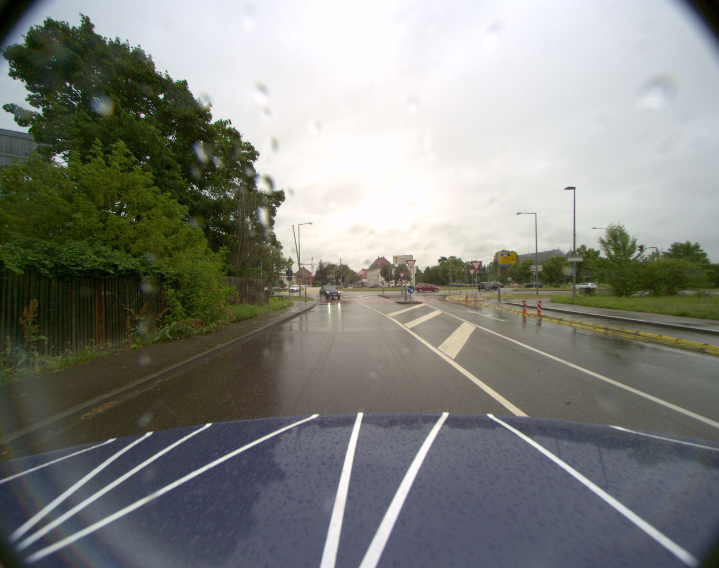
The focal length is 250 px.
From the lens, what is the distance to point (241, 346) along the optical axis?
24.3 ft

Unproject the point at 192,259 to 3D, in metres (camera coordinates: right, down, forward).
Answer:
(-6.75, -1.08, 10.09)

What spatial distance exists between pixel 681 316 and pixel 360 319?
13.1 meters

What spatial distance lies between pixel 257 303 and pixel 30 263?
34.7 feet

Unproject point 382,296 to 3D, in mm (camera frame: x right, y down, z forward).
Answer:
(2738, 1242, 31461)

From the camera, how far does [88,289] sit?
5710 millimetres

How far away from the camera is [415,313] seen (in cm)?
1415

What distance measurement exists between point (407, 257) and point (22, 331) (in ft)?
72.1

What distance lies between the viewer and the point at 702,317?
9.66 metres

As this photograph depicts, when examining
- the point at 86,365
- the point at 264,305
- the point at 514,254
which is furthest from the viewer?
the point at 514,254

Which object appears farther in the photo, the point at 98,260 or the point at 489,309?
the point at 489,309

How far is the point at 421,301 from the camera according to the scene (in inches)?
949

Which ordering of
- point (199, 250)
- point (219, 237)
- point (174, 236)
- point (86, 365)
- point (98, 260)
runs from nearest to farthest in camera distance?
1. point (86, 365)
2. point (98, 260)
3. point (199, 250)
4. point (174, 236)
5. point (219, 237)

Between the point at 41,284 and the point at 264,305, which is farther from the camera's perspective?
the point at 264,305

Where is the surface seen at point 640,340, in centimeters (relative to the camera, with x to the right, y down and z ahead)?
(793, 152, 717)

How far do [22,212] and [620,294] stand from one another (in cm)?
3464

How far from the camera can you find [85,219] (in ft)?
24.9

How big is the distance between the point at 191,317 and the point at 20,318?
4.01m

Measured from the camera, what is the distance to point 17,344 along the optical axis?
14.7 ft

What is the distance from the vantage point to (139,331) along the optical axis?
6755 mm

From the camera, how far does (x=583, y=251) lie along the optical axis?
6086cm

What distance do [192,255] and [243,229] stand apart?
648 centimetres

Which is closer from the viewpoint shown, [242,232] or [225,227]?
[225,227]
